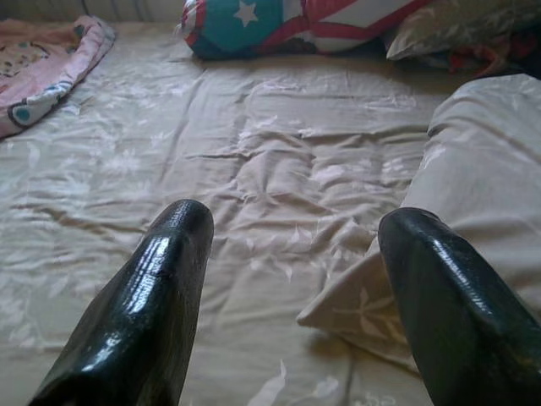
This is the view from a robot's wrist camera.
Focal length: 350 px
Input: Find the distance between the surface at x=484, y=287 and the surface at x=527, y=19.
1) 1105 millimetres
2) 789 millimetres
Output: 1) 1105 millimetres
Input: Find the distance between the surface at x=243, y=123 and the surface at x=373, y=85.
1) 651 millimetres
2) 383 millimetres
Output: 2) 383 millimetres
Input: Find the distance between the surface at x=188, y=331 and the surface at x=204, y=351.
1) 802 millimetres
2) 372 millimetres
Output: 2) 372 millimetres
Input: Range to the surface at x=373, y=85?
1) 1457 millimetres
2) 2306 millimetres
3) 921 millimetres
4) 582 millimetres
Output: 3) 921 millimetres
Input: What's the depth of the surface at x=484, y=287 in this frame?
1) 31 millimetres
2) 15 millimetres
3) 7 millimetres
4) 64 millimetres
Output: 4) 64 millimetres
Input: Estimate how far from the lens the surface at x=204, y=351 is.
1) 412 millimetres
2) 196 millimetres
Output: 1) 412 millimetres
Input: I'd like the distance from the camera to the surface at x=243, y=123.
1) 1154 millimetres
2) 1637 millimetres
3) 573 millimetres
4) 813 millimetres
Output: 4) 813 millimetres
